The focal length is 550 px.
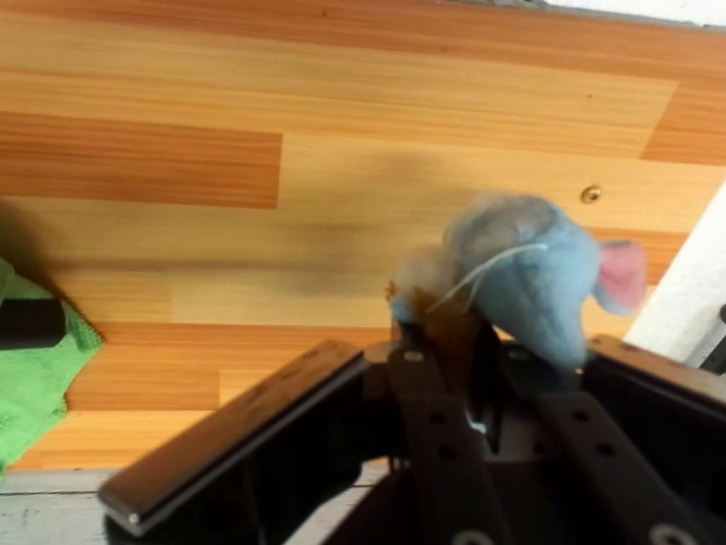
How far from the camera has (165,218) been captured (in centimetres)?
19.9

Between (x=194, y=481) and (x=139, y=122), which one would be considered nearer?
(x=194, y=481)

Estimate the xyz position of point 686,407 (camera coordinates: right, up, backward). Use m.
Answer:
(0.064, -0.027, -0.111)

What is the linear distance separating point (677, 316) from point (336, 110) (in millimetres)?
1120

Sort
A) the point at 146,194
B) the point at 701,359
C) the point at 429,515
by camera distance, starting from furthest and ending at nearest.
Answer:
the point at 701,359 > the point at 146,194 > the point at 429,515

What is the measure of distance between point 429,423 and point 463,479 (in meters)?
0.016

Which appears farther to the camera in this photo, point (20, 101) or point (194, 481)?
point (20, 101)

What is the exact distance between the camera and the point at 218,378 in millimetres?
257

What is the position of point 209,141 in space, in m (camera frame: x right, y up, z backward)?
(-0.051, 0.043, -0.183)

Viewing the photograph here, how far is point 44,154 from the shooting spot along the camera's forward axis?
0.588 feet

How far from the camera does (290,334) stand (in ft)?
0.802

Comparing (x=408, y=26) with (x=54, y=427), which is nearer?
(x=408, y=26)

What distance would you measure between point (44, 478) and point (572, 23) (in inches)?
12.30

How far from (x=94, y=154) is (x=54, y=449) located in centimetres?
17.2

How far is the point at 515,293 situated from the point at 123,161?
0.440 ft

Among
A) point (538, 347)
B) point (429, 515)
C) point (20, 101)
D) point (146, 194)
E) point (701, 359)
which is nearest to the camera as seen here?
point (429, 515)

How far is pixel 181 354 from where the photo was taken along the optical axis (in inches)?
9.64

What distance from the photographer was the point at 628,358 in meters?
0.125

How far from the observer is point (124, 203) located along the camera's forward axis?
0.194 m

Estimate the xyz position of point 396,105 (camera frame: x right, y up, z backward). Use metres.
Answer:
(0.011, 0.055, -0.183)

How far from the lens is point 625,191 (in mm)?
215

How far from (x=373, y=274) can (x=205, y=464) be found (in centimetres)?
14.5

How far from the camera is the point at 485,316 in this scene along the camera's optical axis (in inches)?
5.58
